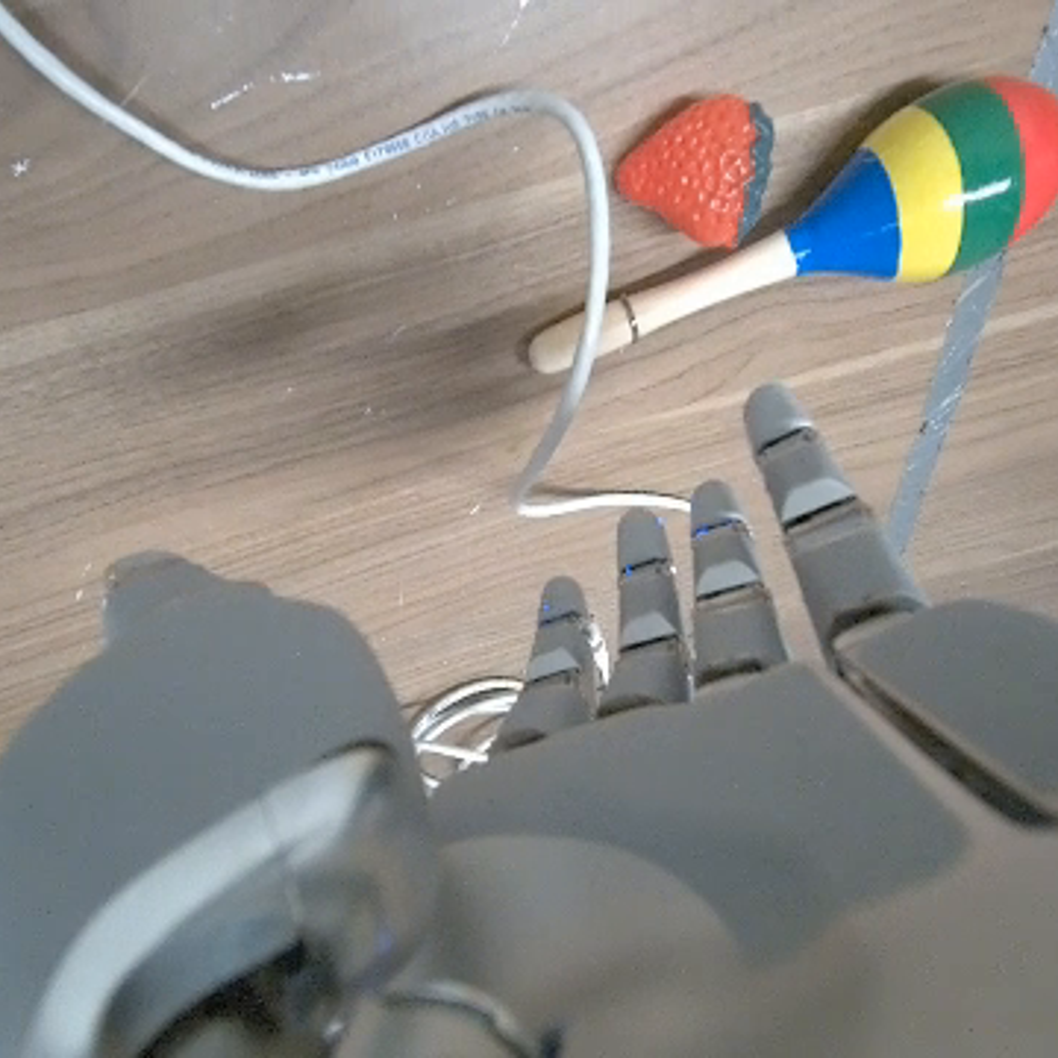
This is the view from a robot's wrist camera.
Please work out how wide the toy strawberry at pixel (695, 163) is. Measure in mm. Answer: My estimate is 43 mm.
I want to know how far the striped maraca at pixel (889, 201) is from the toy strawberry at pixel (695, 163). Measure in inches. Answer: Looks like 3 in.
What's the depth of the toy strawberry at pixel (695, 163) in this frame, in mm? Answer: Close to 215 mm.
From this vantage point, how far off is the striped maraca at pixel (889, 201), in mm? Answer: The depth is 222 mm.
